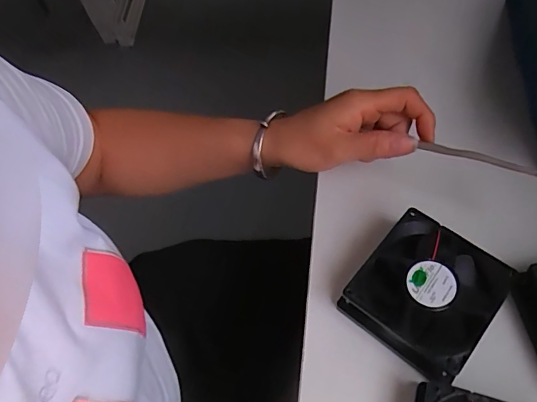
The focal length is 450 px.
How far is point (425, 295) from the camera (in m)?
0.31
